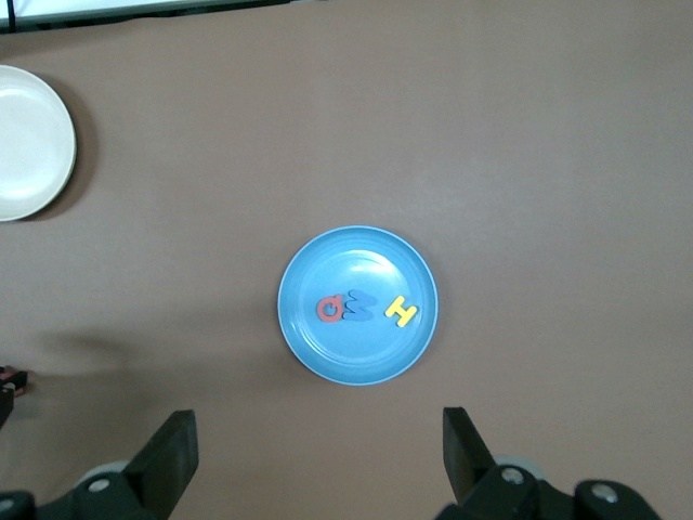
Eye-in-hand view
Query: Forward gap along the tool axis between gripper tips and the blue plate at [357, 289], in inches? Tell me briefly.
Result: Something like 14.6 inches.
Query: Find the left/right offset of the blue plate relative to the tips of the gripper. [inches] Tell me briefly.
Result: For the blue plate: 1.0 inches right.
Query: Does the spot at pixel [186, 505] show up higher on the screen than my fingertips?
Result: No.
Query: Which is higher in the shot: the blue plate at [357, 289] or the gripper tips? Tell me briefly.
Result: In the shot, the blue plate at [357, 289] appears higher than the gripper tips.
